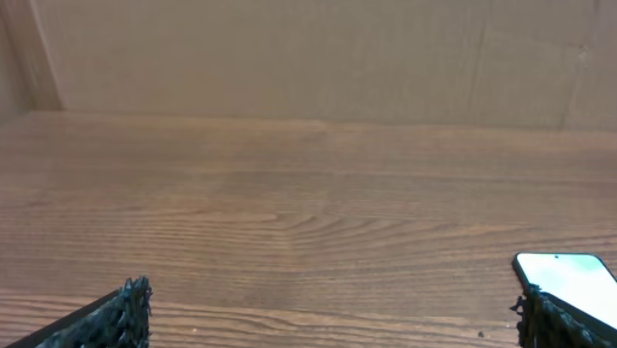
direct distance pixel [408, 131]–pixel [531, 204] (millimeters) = 215
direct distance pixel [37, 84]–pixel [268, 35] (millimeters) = 393
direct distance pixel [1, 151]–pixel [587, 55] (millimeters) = 825
